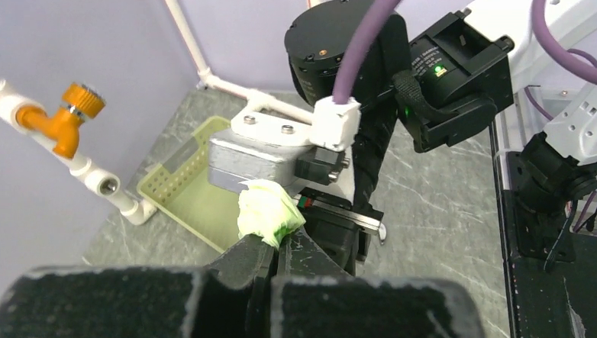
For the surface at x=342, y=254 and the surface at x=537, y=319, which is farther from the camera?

surface at x=537, y=319

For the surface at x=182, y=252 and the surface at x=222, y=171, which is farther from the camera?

surface at x=182, y=252

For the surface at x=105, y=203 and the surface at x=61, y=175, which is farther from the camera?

surface at x=105, y=203

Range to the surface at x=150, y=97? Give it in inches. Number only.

29.0

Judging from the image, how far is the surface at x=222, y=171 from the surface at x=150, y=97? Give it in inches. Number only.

26.7

